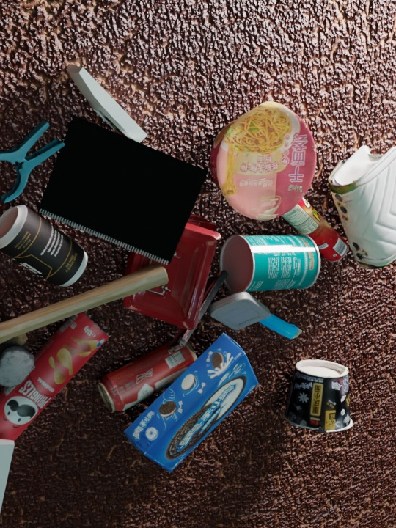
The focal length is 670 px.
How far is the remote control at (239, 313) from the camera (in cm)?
117.1
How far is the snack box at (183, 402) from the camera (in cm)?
117.8
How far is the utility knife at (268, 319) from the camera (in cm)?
126.7
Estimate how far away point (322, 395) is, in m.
1.285
